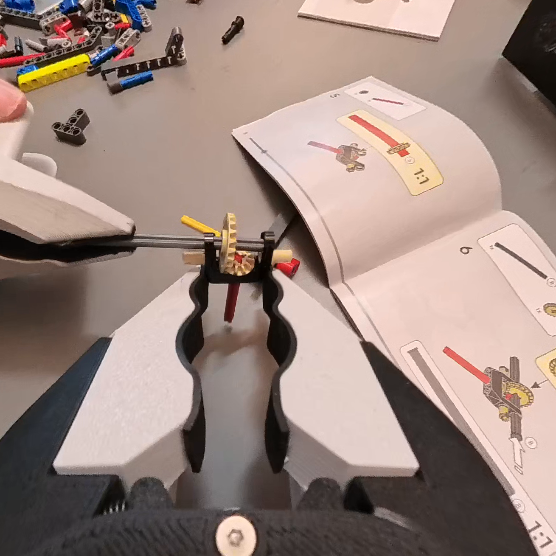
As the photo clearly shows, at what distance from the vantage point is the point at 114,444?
61mm

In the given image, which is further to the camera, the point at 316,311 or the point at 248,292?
the point at 248,292

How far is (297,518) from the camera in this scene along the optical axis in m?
0.050

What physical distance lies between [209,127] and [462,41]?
187 millimetres

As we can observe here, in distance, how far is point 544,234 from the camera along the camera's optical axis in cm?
19.9

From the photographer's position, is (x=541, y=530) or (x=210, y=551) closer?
(x=210, y=551)

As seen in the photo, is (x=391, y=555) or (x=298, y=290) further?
(x=298, y=290)

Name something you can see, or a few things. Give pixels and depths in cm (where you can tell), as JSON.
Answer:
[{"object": "red axle", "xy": [231, 302], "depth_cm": 15.0}, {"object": "open instruction booklet", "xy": [423, 245], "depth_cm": 19.2}, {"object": "yellow pin", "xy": [196, 223]}, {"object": "dark grey axle", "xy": [172, 240], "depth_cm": 11.4}]

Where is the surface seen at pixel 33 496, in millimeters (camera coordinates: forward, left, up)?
(51, 42, -37)

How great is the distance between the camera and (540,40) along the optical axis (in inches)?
9.11

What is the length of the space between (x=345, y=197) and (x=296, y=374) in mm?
121

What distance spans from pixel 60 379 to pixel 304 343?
0.061m

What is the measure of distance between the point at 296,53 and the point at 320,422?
0.272m

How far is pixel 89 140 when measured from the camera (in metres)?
0.226

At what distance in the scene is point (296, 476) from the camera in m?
0.073

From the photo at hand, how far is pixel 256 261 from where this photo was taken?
0.418 ft

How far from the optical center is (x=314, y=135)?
210 mm

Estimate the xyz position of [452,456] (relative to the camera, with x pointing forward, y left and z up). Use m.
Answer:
(0.068, -0.033, -0.034)
